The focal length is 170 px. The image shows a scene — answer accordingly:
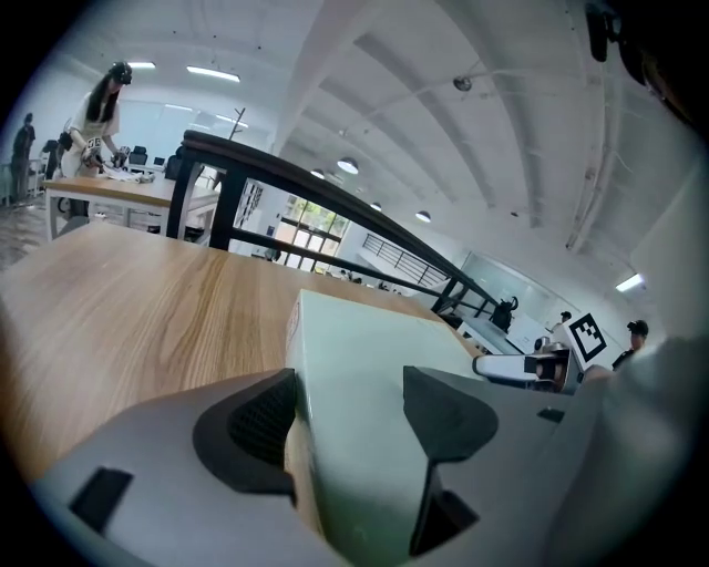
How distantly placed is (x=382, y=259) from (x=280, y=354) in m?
8.22

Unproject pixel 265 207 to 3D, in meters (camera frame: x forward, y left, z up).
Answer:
(6.445, 3.824, 3.395)

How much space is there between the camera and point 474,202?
4.69 metres

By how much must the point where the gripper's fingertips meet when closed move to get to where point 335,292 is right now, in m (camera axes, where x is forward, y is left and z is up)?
(0.327, 0.055, 0.033)

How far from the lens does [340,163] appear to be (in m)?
3.38

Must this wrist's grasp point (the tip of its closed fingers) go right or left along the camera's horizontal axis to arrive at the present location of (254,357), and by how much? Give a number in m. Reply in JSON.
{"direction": "left", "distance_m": 0.123}

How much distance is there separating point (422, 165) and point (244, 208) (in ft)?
16.04

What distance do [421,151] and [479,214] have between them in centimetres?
293.0

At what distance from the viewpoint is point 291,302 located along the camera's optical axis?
0.31 metres

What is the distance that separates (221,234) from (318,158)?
24.276ft

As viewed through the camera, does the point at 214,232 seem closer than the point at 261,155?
No

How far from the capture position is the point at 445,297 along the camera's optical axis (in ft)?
4.12

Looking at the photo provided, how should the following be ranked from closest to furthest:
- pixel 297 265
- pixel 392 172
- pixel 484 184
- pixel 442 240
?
pixel 484 184 → pixel 392 172 → pixel 442 240 → pixel 297 265

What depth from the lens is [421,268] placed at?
673.8 cm

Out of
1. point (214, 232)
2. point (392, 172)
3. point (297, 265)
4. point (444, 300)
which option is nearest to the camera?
point (214, 232)

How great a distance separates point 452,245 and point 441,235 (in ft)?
1.91

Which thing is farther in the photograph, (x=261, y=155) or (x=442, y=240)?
(x=442, y=240)

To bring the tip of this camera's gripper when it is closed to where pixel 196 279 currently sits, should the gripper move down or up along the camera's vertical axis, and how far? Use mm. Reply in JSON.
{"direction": "up", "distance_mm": 63}

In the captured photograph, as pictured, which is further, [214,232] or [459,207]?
[459,207]

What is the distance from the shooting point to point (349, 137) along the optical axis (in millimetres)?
4201

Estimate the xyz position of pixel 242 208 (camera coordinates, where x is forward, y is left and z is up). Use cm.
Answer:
(210.6, 165.5, 114.4)

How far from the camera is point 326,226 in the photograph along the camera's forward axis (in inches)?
325.98

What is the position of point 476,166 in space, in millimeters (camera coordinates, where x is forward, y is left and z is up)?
(3103, -3109, 2983)

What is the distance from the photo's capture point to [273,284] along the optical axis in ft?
1.09

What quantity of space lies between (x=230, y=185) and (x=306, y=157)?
7.31 m

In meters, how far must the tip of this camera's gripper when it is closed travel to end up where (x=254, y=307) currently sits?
0.21

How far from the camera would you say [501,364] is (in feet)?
0.52
